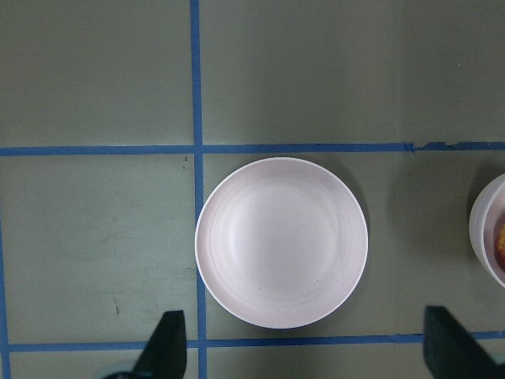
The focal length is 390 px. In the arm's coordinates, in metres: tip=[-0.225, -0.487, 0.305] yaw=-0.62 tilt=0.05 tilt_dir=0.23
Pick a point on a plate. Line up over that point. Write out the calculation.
Plate: pixel (281, 241)
Where the gripper would land: (274, 208)
Error right in the picture ≈ 0.009 m
Error up in the picture ≈ -0.042 m
Picture right, in the arm's axes = (cos(yaw), sin(yaw)) = (cos(-0.62), sin(-0.62)) = (0.814, -0.581)
Picture up, in the arm's axes = (-sin(yaw), cos(yaw)) = (0.581, 0.814)
Move = error right × picture right + error up × picture up = 0.009 × (0.814, -0.581) + (-0.042) × (0.581, 0.814) = (-0.017, -0.039) m
New position = tip + move = (-0.225, -0.487) + (-0.017, -0.039) = (-0.242, -0.526) m
Length of the move = √((-0.017)² + (-0.039)²) = 0.043 m
Lined up before the move (within 0.02 m)? 0.043 ≥ 0.02, so no
